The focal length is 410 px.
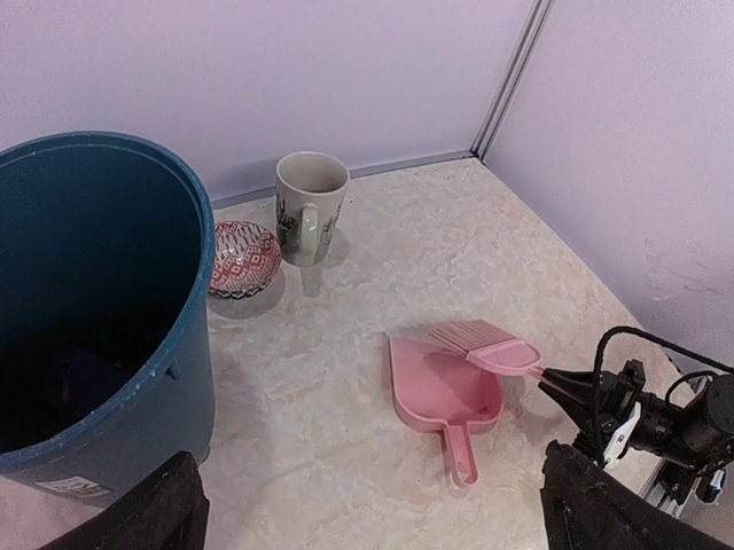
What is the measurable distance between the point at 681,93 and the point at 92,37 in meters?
0.879

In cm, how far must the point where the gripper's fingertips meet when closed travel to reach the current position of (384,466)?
35.0

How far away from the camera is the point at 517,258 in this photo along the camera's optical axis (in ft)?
2.249

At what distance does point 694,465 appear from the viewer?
0.914 ft

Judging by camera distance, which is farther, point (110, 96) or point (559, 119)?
point (559, 119)

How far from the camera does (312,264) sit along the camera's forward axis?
1.868ft

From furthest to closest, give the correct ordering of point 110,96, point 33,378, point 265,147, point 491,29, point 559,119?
1. point 559,119
2. point 491,29
3. point 265,147
4. point 110,96
5. point 33,378

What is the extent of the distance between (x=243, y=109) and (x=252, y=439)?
1.449 ft

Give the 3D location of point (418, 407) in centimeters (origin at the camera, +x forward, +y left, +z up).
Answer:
(46.0, -5.9, -15.5)

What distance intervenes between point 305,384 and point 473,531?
0.835 ft

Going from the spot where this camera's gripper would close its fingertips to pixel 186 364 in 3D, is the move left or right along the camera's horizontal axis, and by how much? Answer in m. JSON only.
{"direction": "left", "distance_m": 0.097}

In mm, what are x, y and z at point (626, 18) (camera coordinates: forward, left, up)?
(532, -476, 473)

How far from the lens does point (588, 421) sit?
34.5 centimetres

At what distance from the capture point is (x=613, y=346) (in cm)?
59.9

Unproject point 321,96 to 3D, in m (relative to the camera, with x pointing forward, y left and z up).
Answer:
(0.596, 0.073, 0.283)

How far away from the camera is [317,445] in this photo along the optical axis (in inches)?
16.06

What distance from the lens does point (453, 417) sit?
0.459 meters

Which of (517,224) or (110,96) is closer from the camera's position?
(110,96)

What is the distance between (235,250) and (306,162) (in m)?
0.152

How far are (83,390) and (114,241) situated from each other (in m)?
0.163

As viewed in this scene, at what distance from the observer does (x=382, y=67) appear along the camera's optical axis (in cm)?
61.3

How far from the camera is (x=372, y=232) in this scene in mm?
644

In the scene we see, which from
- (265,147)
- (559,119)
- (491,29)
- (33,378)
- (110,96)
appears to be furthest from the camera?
(559,119)

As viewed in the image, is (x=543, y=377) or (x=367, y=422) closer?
(x=543, y=377)

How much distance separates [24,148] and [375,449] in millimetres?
442

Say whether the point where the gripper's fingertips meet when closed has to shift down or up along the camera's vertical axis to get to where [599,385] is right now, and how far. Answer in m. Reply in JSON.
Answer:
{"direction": "down", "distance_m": 0.055}

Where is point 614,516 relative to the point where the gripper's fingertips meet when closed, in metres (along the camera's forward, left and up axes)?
(-0.036, -0.046, 0.004)
